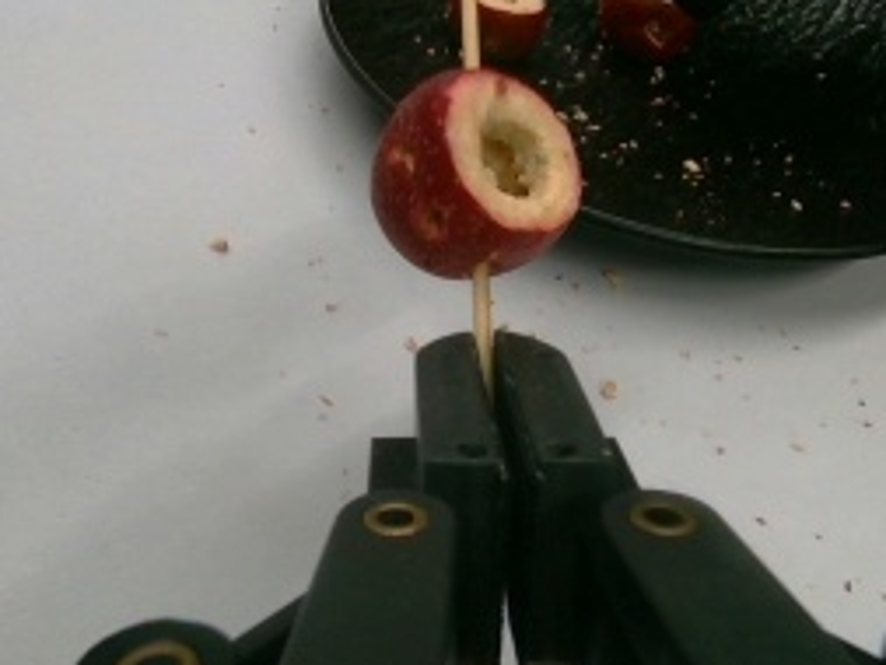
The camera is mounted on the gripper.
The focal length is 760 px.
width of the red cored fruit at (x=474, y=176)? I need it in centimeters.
Roughly 2.5cm
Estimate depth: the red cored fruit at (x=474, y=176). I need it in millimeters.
Roughly 86mm
